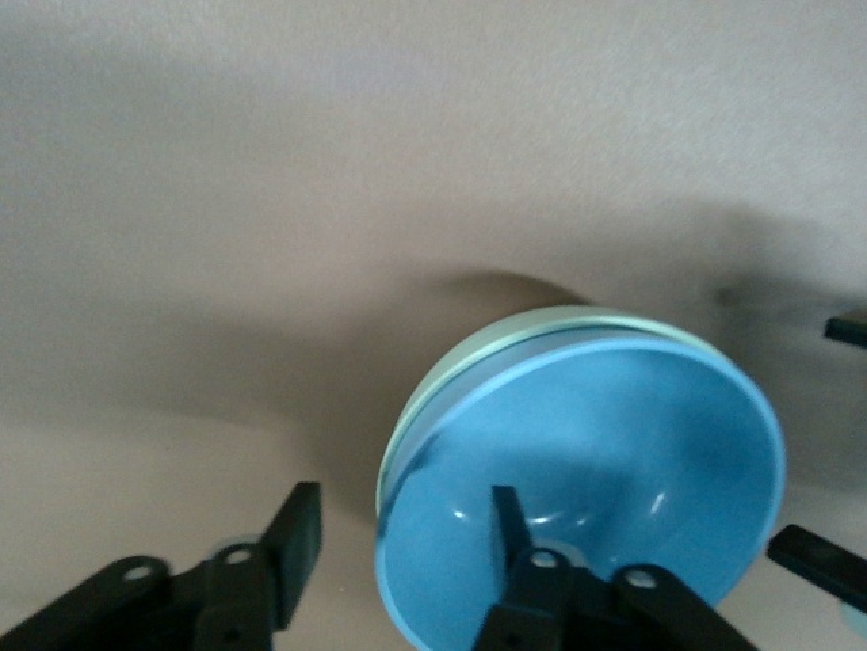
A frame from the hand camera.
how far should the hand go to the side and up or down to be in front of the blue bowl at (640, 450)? Roughly 3.5 inches right and 0.5 inches up.
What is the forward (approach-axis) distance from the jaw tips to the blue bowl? The blue bowl is 1.6 inches ahead.
